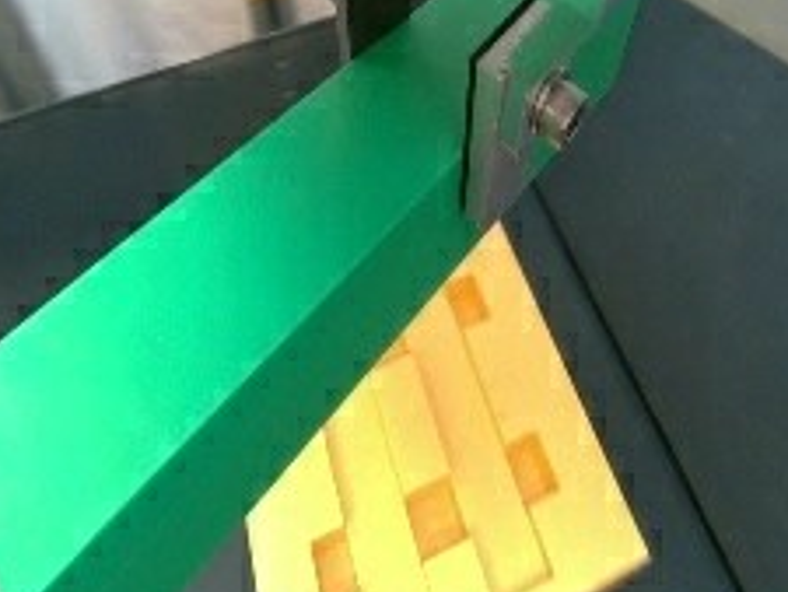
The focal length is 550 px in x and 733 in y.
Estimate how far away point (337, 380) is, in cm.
13.4
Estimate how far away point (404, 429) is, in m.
0.37
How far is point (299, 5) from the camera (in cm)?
47.4
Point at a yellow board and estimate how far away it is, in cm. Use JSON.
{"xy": [464, 499], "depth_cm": 35.8}
